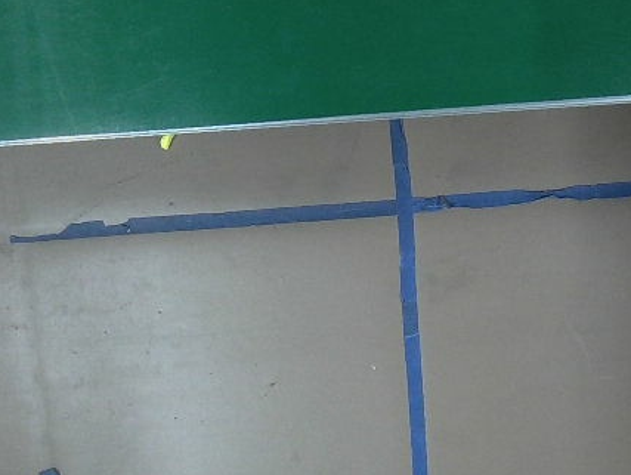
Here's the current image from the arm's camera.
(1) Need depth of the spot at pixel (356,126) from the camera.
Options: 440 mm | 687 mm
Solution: 440 mm
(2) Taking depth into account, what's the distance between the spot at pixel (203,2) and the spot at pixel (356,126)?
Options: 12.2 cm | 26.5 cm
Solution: 12.2 cm
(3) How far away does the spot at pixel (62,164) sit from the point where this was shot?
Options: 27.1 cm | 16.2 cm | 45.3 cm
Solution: 45.3 cm
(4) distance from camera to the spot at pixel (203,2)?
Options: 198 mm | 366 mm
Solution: 366 mm
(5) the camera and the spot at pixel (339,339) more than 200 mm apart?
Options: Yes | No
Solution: Yes
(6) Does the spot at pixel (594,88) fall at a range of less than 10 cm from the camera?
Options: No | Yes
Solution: No
